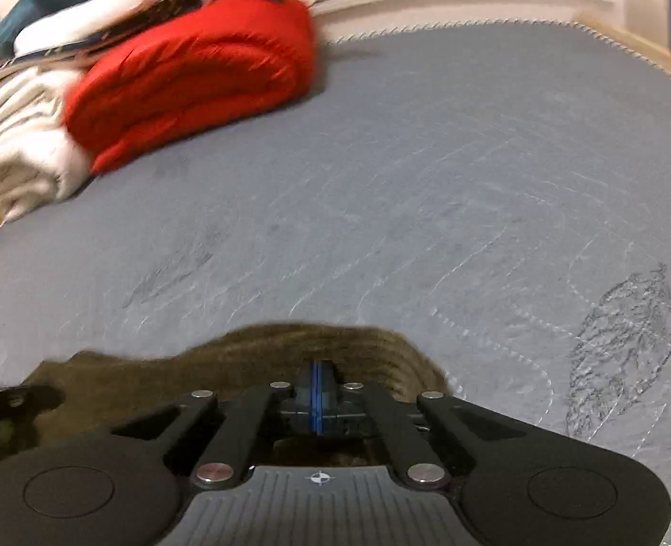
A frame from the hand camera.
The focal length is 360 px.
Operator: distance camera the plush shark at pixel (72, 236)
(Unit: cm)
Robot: No plush shark in this image
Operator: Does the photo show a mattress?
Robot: Yes
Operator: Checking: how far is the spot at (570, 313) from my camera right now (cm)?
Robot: 21.0 cm
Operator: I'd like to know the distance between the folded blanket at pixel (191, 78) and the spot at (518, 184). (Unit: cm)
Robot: 59.1 cm
